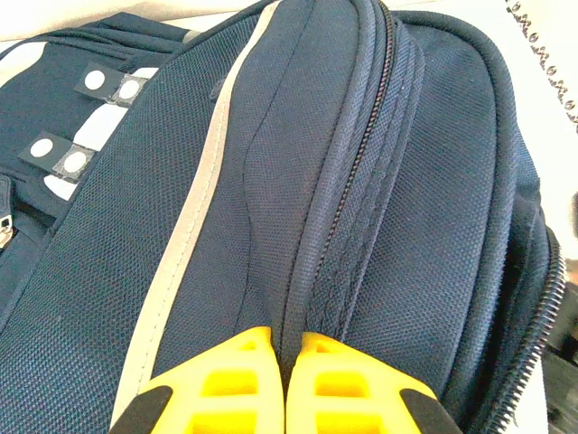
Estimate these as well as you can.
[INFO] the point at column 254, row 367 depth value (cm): 7.1
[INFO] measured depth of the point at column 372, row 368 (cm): 7.1
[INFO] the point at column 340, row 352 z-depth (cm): 7.7
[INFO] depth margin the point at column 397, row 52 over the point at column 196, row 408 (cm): 4.2
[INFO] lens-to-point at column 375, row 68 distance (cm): 9.8
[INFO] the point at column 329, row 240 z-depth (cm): 8.7
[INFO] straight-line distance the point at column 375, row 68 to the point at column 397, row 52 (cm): 0.9
